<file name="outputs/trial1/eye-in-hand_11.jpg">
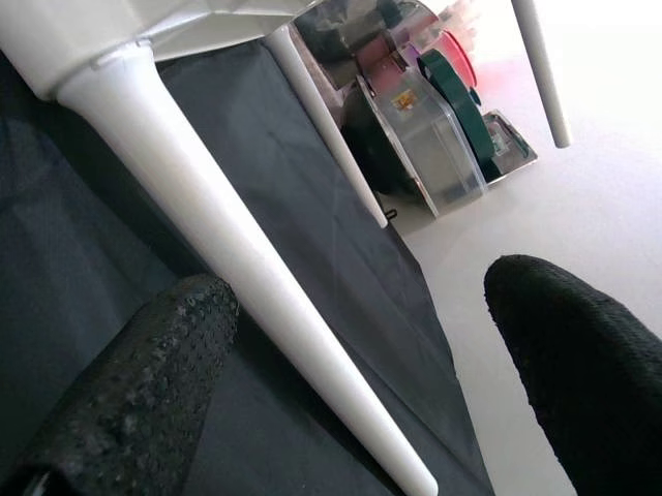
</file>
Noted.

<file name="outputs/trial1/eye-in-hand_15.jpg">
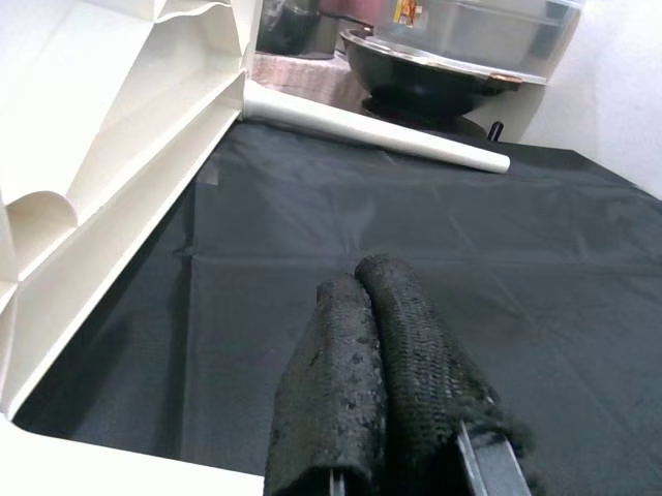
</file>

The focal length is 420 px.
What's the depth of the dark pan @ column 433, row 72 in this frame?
Approximately 744 mm.
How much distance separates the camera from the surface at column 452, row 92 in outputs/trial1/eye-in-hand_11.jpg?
About 952 mm.
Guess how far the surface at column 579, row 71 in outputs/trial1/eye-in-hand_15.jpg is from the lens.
Looks like 755 mm.
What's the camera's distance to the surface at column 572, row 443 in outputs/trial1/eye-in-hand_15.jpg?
220 mm from the camera.
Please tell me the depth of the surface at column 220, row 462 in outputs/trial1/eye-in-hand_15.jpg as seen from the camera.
Looks like 173 mm.
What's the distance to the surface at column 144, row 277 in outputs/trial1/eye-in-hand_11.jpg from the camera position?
Around 177 mm.
